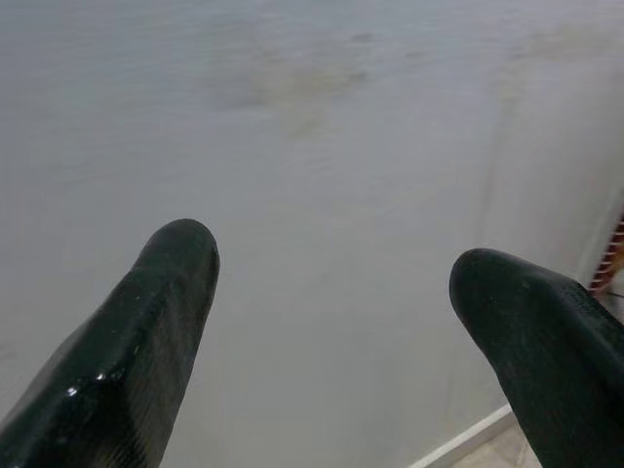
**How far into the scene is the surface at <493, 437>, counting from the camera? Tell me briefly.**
Its depth is about 34.3 in.

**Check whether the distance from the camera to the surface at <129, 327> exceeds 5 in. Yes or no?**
no

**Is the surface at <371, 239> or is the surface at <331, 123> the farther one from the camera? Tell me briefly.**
Looks like the surface at <371, 239>.

